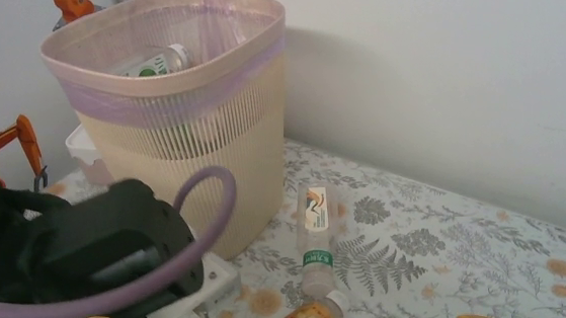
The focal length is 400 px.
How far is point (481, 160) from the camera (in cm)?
65.4
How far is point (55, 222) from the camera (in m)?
0.20
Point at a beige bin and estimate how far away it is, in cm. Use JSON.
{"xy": [211, 143], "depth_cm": 43.5}
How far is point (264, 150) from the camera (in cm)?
52.0
